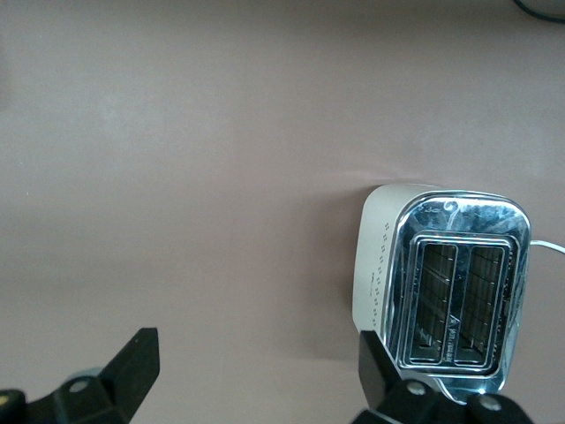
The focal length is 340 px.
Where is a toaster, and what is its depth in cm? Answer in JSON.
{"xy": [442, 255], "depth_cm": 38.2}
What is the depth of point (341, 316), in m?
0.566
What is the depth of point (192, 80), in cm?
51.1
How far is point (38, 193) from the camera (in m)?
0.529
